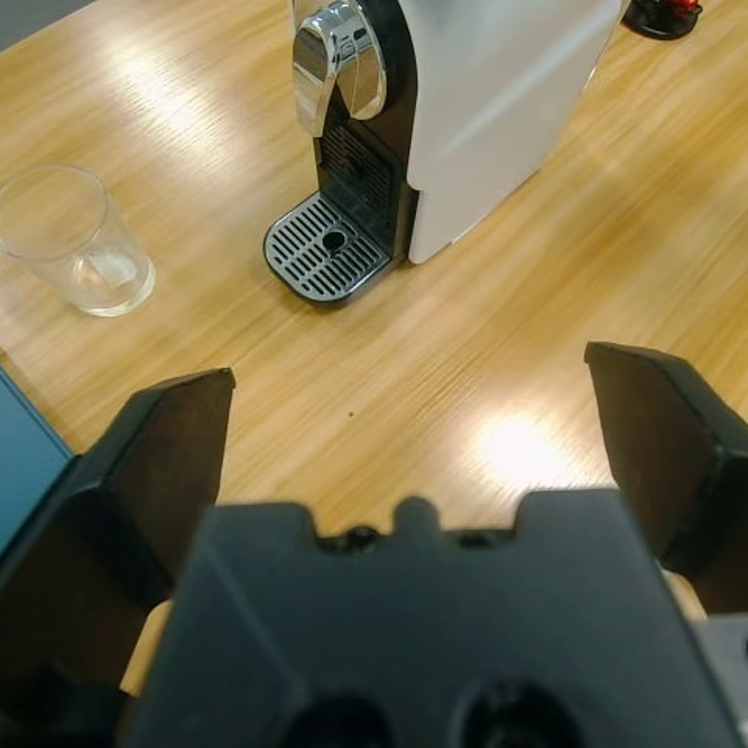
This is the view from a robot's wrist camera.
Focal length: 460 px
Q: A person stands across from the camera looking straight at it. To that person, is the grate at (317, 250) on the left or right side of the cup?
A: left
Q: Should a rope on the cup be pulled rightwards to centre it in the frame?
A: yes
